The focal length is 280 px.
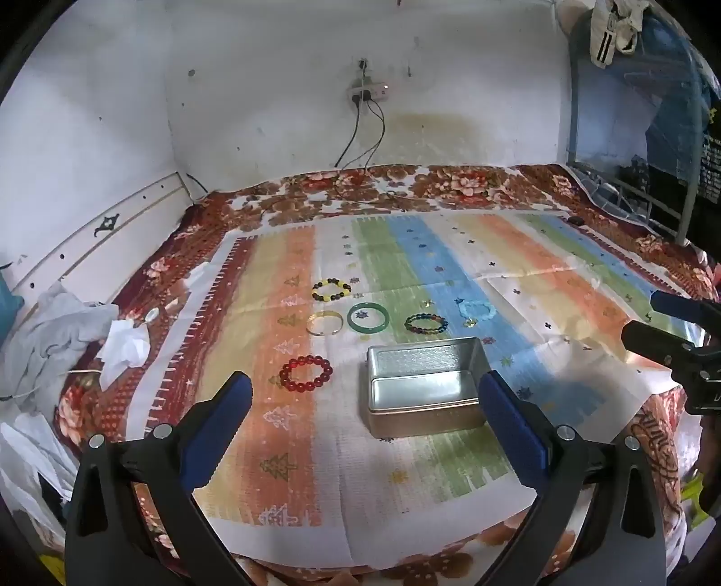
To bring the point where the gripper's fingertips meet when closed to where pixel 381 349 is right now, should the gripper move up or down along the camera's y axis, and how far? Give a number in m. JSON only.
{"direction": "down", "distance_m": 0.028}

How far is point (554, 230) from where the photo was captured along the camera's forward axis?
806 millimetres

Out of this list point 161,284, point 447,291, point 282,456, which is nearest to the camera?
point 282,456

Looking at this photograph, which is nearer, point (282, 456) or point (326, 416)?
point (282, 456)

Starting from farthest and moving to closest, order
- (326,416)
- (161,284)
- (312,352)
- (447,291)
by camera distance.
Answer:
(161,284), (447,291), (312,352), (326,416)

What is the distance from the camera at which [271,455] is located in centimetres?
27.7

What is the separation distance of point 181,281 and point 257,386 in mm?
472

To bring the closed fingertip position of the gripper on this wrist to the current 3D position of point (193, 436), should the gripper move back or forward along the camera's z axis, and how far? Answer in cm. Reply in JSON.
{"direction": "back", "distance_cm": 6.8}

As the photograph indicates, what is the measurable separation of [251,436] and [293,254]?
507mm

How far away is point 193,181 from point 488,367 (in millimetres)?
1497

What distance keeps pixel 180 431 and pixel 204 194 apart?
147.8 cm

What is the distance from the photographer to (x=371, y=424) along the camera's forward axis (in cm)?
28.4

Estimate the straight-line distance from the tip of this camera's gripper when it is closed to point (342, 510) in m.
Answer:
0.208

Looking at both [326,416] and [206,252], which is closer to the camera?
[326,416]

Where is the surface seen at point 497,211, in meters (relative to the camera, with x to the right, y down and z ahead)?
(0.504, -0.327, 0.937)

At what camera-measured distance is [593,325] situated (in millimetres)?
415

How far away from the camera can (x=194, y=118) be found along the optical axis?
95.8cm

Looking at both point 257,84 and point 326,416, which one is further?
point 257,84

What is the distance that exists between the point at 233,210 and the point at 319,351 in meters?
0.881

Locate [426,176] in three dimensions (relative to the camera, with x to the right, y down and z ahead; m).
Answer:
(0.269, -0.532, 1.124)

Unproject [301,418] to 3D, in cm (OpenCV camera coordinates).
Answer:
(-8.1, 15.4, 32.2)

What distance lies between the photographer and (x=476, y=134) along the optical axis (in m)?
1.137

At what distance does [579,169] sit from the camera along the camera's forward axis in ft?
3.608

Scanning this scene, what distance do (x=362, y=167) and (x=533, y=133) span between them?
98.7 cm

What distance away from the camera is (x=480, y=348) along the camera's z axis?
0.318 m

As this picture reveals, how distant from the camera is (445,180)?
1100mm

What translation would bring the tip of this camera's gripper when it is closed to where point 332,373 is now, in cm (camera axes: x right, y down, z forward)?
(-4.7, 7.6, 25.8)
